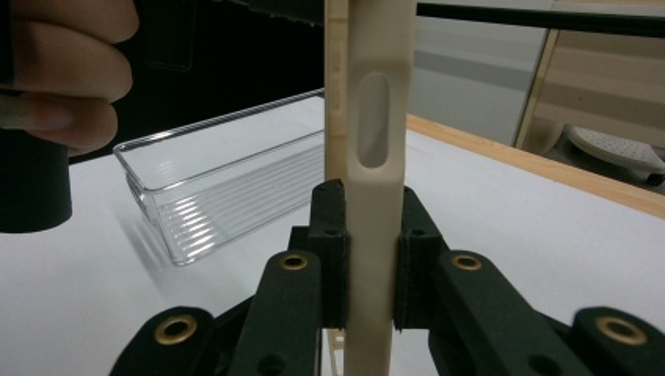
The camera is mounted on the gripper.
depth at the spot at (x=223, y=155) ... 36 cm.
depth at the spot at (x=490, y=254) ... 28 cm.
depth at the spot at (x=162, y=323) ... 6 cm.
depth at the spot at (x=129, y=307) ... 24 cm.
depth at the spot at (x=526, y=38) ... 123 cm.
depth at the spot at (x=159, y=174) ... 33 cm.
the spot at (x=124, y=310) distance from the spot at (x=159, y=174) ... 13 cm.
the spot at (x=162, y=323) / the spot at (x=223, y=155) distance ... 32 cm.
